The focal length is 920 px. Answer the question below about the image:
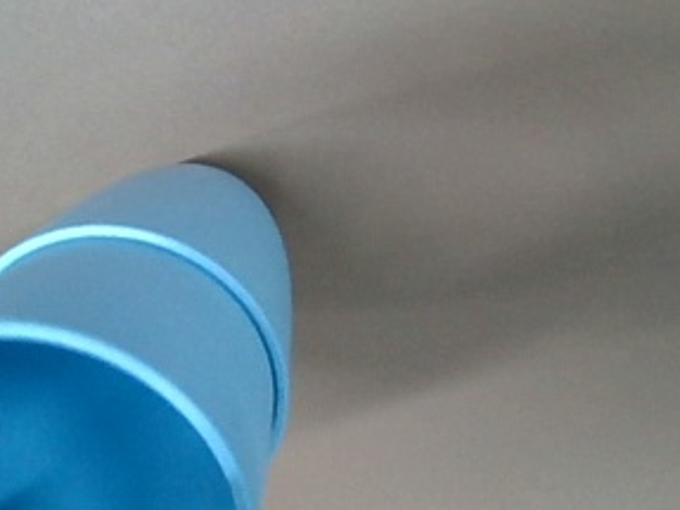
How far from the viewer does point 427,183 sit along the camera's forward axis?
0.973 feet

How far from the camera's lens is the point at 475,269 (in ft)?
1.004

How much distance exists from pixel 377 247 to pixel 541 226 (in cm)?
5.4

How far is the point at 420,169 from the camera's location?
0.295 metres

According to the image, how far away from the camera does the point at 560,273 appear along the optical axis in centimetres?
30.5

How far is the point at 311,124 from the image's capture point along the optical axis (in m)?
0.291

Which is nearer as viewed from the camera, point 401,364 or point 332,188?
point 332,188

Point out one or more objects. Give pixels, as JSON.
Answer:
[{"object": "outer cup", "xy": [152, 390]}]

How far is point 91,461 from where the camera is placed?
8.25 inches

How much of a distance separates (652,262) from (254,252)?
0.461 ft

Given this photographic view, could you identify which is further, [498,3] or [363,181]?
[363,181]

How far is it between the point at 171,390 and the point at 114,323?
0.017 metres

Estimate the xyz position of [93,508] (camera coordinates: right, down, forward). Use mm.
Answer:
(-54, 56, 201)

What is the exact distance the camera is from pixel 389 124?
0.290 metres

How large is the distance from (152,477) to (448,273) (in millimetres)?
133

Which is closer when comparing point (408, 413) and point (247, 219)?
point (247, 219)

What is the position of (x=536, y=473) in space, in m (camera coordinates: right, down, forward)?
(0.071, 0.078, 0.332)

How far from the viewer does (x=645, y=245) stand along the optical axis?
301 millimetres
